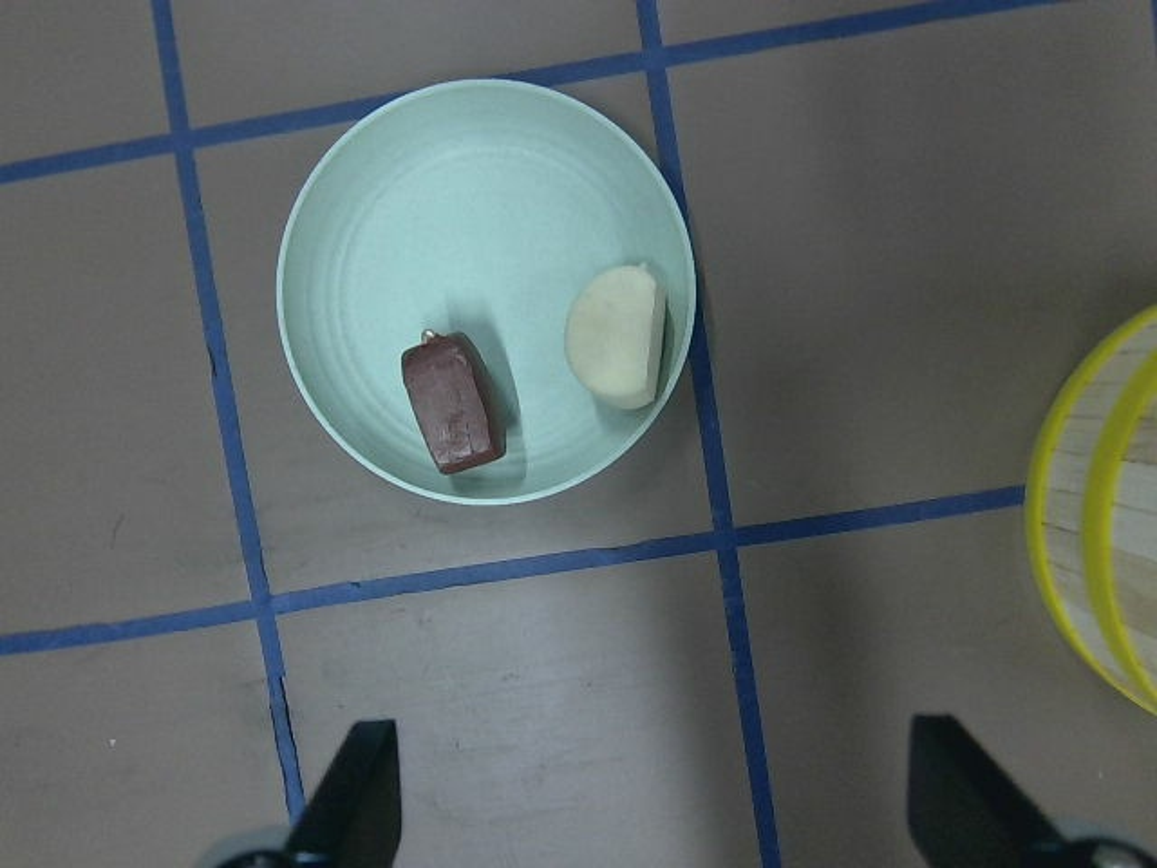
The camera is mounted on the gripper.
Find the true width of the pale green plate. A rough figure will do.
Around 201 mm
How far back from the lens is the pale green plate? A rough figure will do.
Around 418 mm
